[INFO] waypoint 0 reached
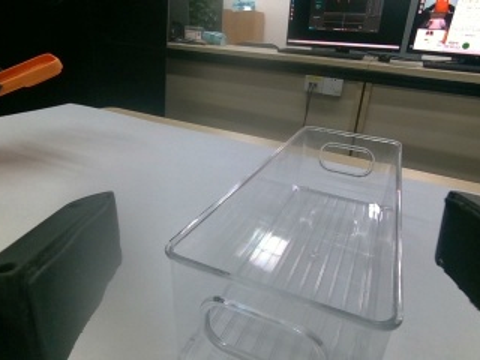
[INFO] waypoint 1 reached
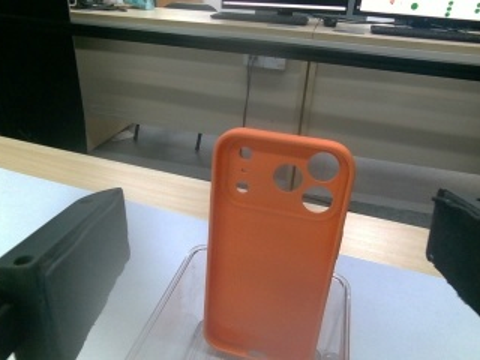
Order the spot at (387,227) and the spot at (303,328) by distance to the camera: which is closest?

the spot at (303,328)

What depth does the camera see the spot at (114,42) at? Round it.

145 centimeters

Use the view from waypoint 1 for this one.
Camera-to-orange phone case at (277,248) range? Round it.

20 centimeters

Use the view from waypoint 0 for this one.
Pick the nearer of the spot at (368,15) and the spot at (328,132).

the spot at (328,132)

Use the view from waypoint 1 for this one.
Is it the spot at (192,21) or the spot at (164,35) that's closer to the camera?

the spot at (164,35)

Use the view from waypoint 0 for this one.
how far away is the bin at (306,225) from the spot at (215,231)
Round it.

14 centimeters

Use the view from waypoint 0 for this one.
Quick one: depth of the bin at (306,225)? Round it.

31 centimeters

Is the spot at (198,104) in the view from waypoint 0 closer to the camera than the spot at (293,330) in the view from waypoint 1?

no

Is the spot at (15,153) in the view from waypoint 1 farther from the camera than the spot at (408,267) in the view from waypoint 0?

yes

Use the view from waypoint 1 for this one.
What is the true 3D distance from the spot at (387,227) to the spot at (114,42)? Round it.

146 centimeters

